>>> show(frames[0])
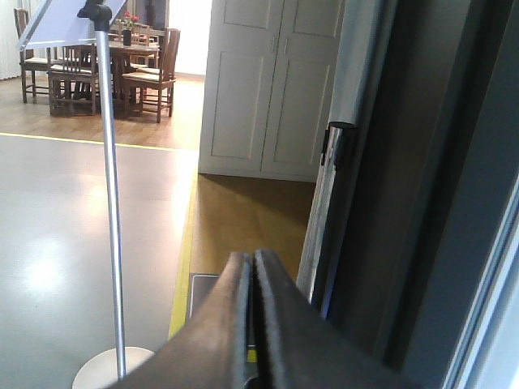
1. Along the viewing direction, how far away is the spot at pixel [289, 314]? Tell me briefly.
About 0.08 metres.
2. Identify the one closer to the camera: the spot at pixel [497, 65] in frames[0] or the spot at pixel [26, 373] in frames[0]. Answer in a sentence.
I'd say the spot at pixel [497, 65] in frames[0].
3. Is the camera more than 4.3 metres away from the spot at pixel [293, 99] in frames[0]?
No.
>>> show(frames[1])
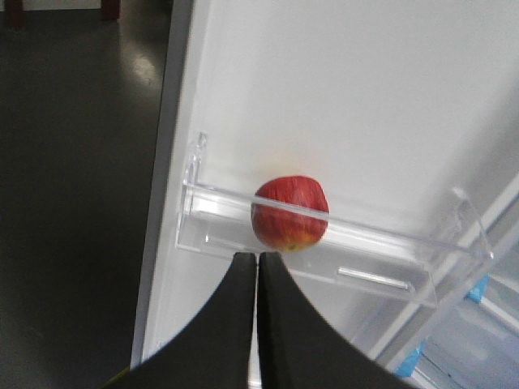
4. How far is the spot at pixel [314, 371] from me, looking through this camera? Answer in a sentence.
The spot at pixel [314, 371] sits about 0.07 metres away.
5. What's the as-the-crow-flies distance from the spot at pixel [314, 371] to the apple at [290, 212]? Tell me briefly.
About 0.31 metres, straight-line.
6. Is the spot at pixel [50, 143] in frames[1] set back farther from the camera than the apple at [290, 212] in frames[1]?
Yes.
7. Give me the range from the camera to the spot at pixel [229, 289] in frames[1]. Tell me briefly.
0.10 metres, roughly.
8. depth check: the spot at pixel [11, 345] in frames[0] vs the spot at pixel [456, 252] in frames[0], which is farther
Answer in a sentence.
The spot at pixel [11, 345] in frames[0] is more distant.
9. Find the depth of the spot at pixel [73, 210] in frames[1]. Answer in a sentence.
Its depth is about 1.77 metres.
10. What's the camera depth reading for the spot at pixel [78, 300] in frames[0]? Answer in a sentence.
The spot at pixel [78, 300] in frames[0] sits about 1.53 metres away.
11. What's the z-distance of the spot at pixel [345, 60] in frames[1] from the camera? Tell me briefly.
About 0.34 metres from the camera.
